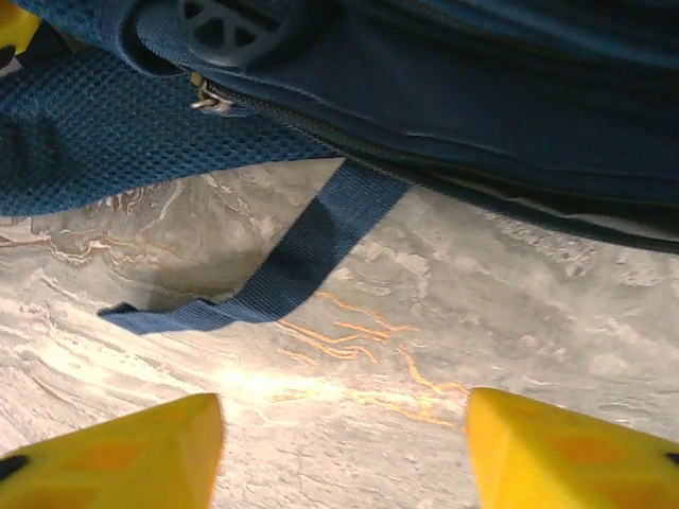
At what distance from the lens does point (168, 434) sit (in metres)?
0.07

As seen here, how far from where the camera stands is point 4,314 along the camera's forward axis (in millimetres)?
210

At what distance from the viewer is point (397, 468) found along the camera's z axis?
0.17 meters

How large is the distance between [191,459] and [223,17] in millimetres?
91

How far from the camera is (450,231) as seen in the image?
0.502 ft

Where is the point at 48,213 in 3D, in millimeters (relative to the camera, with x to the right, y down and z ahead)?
(-127, -18, 178)

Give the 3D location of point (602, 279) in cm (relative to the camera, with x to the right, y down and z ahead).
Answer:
(9.1, 0.9, 14.4)

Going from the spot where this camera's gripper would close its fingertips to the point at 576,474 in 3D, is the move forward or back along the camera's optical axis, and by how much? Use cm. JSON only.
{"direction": "back", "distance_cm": 3.5}

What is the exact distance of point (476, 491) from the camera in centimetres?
16.7

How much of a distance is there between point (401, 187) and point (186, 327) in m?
0.10

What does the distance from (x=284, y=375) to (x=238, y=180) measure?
85 millimetres

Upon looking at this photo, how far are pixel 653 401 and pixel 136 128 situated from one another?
0.22m

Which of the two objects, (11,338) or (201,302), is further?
(11,338)

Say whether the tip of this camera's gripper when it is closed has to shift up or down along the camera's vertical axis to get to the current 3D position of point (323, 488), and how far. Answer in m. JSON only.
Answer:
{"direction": "down", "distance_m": 0.069}

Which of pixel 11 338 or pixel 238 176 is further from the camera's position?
pixel 11 338

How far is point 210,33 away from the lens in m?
0.09

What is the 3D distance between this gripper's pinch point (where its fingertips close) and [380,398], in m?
0.08

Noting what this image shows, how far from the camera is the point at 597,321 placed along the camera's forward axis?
0.480ft

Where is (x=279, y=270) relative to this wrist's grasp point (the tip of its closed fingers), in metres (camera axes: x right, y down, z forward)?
(-0.025, -0.029, 0.066)

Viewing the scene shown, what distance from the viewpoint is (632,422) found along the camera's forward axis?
149 mm

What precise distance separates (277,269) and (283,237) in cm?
1.5

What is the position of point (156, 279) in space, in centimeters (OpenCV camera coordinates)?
(-8.3, 1.1, 18.6)

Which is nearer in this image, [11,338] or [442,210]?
[442,210]

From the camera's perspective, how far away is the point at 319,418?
17.8 centimetres

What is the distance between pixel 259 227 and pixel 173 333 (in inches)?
2.58
